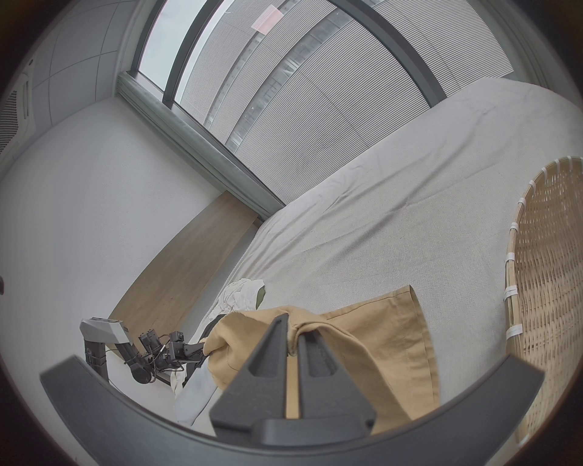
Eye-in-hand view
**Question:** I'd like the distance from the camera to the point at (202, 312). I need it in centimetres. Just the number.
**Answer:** 89.0

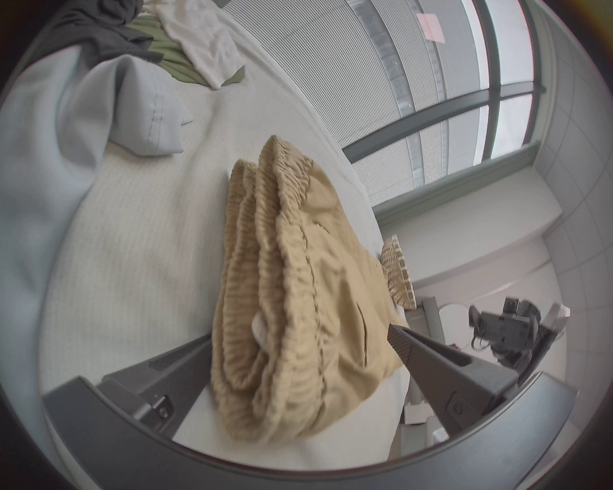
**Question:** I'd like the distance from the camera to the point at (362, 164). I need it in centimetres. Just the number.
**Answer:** 134.6

